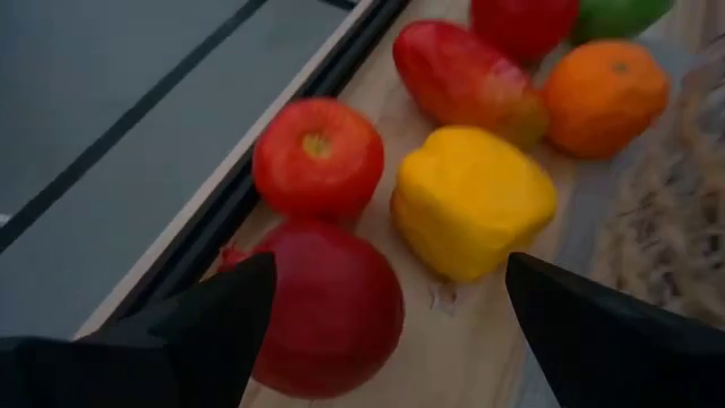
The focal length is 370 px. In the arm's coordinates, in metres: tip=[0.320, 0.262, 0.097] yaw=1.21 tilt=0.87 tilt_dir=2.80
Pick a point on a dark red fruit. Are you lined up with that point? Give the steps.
Dark red fruit: pixel (329, 306)
Where the gripper would land, going straight down: (389, 336)
Offset right in the picture ≈ -0.023 m
Offset up in the picture ≈ -0.004 m
Picture right, in the arm's axes = (cos(yaw), sin(yaw)) = (cos(1.21), sin(1.21)) = (0.353, 0.936)
Picture up, in the arm's axes = (-sin(yaw), cos(yaw)) = (-0.936, 0.353)
Move = offset right × picture right + offset up × picture up = -0.023 × (0.353, 0.936) + (-0.004) × (-0.936, 0.353) = (-0.004, -0.023) m
Goal = tip + move = (0.320, 0.262) + (-0.004, -0.023) = (0.316, 0.239) m
Distance to move = √((-0.004)² + (-0.023)²) = 0.023 m
Lined up (within 0.02 m)? 0.023 ≥ 0.02, so no
